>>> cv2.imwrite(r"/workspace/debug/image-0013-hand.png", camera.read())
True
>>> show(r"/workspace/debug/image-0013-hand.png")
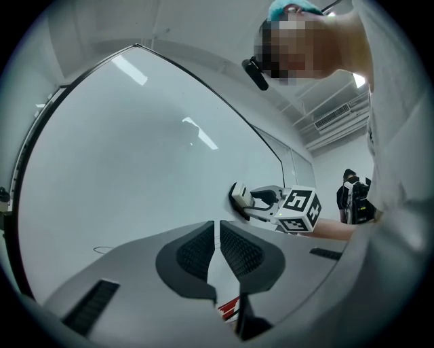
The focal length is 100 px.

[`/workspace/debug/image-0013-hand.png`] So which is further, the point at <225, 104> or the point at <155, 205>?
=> The point at <225, 104>
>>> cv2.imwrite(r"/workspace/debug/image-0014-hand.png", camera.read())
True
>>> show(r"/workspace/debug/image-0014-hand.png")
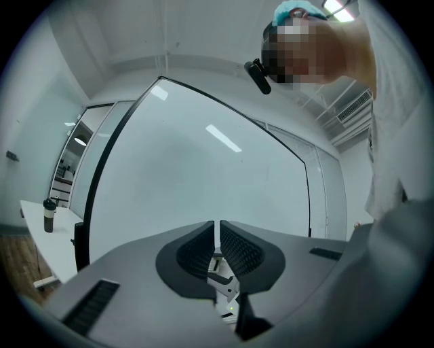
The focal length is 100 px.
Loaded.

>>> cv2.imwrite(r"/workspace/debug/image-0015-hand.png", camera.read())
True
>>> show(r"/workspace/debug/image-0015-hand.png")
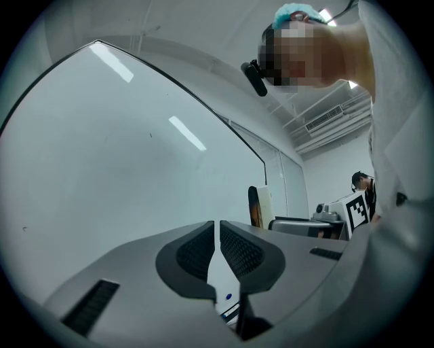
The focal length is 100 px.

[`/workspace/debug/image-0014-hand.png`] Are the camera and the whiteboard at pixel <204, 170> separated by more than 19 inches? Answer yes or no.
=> No
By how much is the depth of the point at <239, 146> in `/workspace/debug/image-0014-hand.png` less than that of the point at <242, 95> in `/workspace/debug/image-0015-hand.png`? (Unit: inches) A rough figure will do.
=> 46 inches
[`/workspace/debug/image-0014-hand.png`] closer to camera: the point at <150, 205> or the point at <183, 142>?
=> The point at <150, 205>
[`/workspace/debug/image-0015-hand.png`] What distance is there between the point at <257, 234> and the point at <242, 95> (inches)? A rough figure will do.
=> 83 inches
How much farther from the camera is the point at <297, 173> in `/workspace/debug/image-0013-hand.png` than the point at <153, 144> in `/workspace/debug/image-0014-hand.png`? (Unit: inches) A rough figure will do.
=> 47 inches
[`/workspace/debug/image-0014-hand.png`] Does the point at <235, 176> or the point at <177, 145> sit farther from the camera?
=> The point at <235, 176>
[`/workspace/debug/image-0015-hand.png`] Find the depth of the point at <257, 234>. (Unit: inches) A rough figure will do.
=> 3 inches
